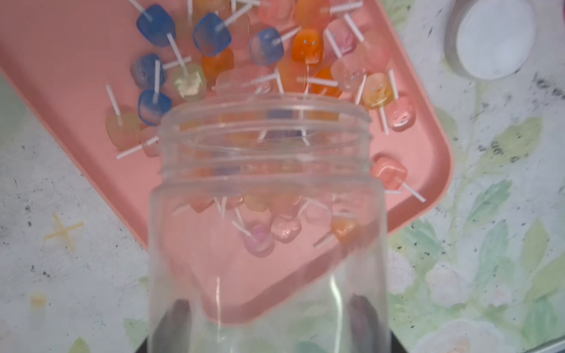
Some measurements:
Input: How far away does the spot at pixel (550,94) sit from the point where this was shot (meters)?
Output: That's 0.227 meters.
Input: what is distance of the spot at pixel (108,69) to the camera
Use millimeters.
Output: I'd say 196 millimeters.
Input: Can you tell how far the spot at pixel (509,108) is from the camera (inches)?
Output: Around 9.0 inches.
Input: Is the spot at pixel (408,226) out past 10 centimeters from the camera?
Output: yes
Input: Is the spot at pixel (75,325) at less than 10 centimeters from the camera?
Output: no
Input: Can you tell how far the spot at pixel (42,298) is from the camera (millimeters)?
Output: 248 millimeters or so.
